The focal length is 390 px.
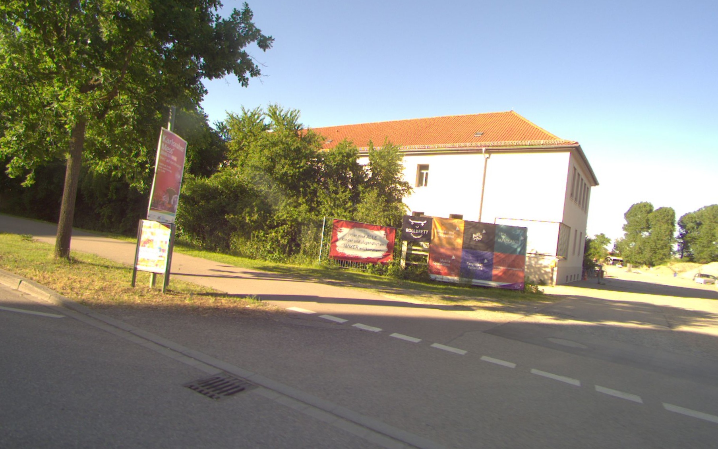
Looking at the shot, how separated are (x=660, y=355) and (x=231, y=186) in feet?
55.1

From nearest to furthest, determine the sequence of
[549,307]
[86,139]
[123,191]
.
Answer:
[86,139] < [549,307] < [123,191]

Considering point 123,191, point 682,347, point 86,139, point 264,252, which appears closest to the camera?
point 682,347

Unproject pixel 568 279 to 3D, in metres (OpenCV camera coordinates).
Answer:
(15.03, 3.84, 28.09)

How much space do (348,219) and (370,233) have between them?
1.24 metres

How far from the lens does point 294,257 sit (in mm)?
15246

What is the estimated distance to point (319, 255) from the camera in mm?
15551

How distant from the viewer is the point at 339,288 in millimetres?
10731

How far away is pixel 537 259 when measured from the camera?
24497 mm

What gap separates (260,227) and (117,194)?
10286mm

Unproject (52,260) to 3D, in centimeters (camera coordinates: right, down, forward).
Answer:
(-661, 75, 838)

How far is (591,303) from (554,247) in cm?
874

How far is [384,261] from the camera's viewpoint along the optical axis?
15667mm

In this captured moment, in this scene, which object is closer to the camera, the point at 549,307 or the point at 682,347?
the point at 682,347

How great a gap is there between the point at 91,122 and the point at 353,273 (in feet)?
30.5

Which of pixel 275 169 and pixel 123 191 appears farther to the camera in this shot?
pixel 123 191

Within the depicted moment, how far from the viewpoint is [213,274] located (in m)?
10.4

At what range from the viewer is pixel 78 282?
677 centimetres

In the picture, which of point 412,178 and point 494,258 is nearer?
point 494,258

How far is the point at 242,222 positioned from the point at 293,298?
778cm

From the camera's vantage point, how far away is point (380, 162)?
2087 cm

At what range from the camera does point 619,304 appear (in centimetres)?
1723

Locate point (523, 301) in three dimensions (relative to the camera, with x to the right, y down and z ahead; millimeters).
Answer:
(5847, 2643, 13937)
